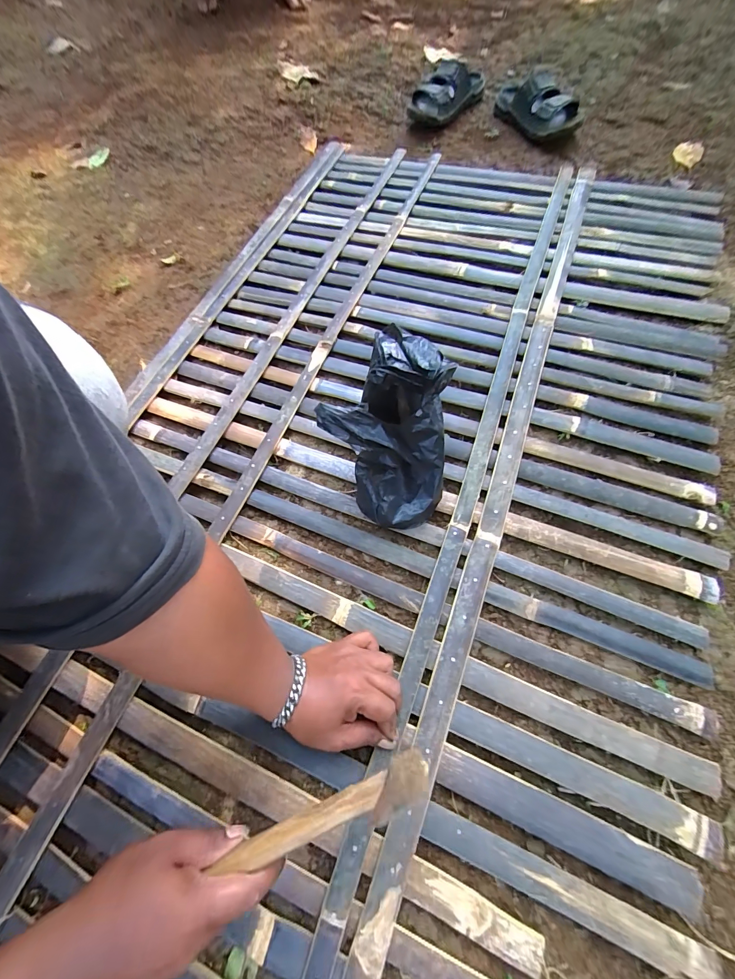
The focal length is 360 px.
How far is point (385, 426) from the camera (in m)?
0.368
